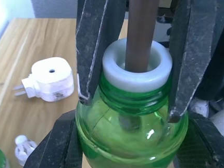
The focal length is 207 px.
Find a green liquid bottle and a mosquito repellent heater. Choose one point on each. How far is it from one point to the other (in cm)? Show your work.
Green liquid bottle: at (131, 140), depth ≈ 6.6 cm
Mosquito repellent heater: at (49, 79), depth ≈ 28.3 cm
Difference across the image ≈ 9.9 cm
Depth difference = 28.3 - 6.6 = 21.7 cm
Straight-line distance = √(difference across the image² + depth difference²) = √(9.9² + 21.7²) = 23.9 cm
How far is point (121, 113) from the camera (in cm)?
6.4
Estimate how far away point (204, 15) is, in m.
0.06
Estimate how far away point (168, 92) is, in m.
0.06
